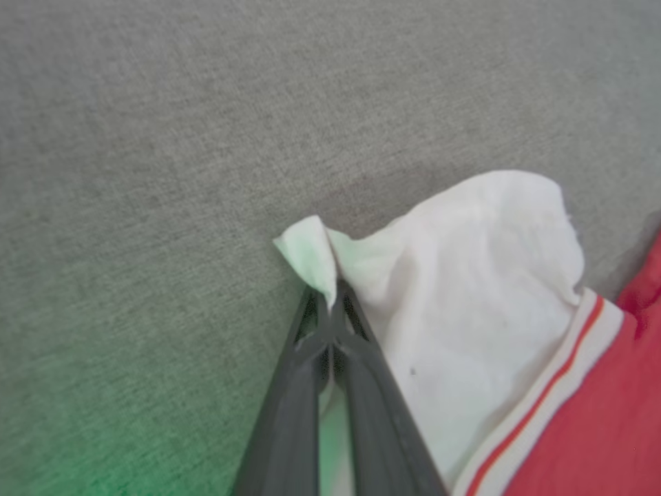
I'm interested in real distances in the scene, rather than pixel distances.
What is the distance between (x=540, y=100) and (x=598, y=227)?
2.69 inches

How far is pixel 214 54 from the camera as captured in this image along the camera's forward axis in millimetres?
105

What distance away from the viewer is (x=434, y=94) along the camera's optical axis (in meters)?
0.14

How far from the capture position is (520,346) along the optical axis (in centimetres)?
11.6

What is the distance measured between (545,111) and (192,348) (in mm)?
182

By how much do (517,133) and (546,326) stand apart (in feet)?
0.28

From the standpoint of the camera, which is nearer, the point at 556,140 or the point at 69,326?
the point at 69,326

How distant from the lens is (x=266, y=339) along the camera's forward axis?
95 millimetres

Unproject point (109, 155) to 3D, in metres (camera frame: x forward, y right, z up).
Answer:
(0.089, -0.059, 0.025)

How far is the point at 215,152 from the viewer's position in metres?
0.10

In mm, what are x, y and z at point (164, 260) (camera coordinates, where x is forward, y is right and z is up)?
(90, -44, -3)

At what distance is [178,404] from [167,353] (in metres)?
0.01

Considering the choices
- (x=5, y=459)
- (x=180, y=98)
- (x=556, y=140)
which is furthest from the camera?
(x=556, y=140)

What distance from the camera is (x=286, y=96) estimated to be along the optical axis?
4.38 inches

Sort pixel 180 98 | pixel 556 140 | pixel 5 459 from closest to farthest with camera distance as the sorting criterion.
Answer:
pixel 5 459 → pixel 180 98 → pixel 556 140

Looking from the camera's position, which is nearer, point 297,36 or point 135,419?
point 135,419

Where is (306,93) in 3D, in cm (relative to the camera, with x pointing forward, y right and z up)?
(11.4, -0.8, 5.2)

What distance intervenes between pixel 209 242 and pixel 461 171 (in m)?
0.10

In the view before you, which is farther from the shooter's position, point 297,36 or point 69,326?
point 297,36

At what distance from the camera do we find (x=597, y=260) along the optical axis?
15.7 centimetres

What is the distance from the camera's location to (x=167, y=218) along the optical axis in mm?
92

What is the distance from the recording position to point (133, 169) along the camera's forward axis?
0.09 m

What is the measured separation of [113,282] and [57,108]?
0.158ft
